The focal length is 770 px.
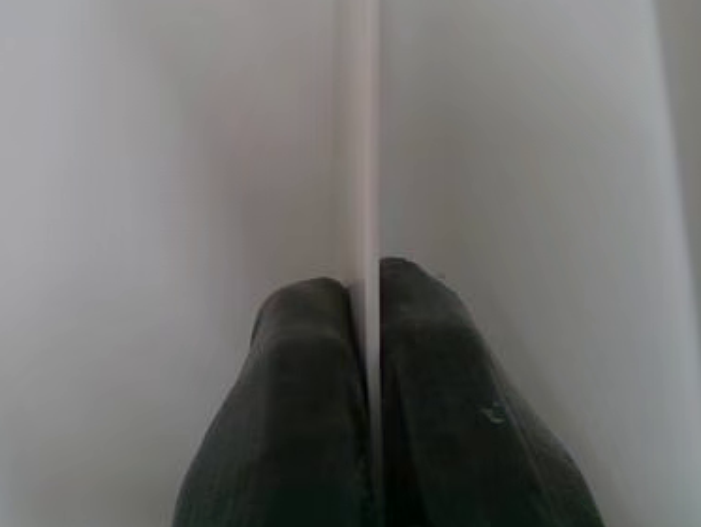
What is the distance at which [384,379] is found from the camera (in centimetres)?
7.2

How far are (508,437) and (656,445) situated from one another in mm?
46

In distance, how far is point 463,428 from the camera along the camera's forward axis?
6.4 centimetres

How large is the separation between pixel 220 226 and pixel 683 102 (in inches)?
2.90

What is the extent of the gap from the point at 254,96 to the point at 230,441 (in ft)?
0.243

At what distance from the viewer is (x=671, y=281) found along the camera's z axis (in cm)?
10.7

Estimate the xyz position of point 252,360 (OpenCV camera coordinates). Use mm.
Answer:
(-10, 9, 74)

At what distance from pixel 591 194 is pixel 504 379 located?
56 mm

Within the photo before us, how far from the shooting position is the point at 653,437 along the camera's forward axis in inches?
3.95

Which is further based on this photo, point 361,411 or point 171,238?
point 171,238

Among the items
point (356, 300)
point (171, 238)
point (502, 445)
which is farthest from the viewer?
point (171, 238)

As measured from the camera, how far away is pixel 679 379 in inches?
4.03

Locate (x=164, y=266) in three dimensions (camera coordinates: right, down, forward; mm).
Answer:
(-29, 0, 116)

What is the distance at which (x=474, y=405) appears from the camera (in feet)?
0.217

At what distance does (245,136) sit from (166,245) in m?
0.022

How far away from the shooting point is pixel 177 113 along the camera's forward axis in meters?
0.126

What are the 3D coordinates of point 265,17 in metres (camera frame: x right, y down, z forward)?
(-0.015, -0.043, 0.131)

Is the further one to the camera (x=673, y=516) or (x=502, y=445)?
(x=673, y=516)

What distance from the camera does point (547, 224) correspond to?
0.118m

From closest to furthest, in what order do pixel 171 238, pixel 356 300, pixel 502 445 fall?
pixel 502 445
pixel 356 300
pixel 171 238

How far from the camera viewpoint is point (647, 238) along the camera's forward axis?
0.113 m
